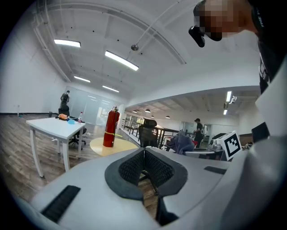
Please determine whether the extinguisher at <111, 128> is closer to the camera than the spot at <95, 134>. yes
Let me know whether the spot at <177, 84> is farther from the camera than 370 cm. no
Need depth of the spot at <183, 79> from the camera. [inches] 76.8
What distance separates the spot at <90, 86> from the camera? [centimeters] 448.4
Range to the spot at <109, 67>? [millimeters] 3329
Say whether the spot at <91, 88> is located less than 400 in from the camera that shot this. yes
